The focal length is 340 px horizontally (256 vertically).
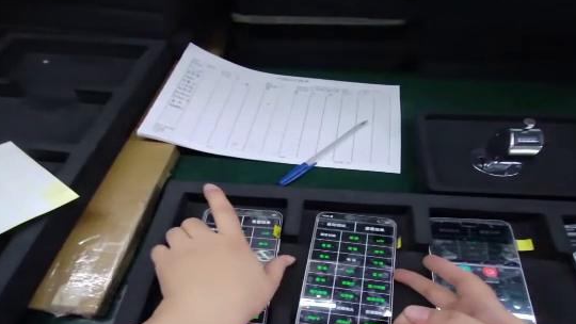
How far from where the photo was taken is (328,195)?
1.100ft

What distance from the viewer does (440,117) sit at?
17.33 inches

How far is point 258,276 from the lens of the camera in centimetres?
22.1

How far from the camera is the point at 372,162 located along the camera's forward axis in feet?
1.332

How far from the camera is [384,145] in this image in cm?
43.0

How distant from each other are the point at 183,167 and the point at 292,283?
0.215 metres

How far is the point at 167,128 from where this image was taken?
0.407 metres

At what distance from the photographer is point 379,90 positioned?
52.2 centimetres

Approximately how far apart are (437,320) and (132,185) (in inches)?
12.45

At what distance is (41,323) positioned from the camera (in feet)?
0.793

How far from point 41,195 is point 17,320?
0.141 m

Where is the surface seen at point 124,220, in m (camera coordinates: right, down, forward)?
(-0.159, 0.072, 0.313)

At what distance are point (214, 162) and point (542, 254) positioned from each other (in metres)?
0.344

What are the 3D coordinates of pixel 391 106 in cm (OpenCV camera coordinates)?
(13.1, -8.7, 49.4)

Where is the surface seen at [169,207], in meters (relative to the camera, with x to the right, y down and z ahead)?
(-0.113, 0.056, 0.315)

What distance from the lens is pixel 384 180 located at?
38.8 cm

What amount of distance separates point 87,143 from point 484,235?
39.5cm

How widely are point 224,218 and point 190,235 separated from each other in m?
0.031
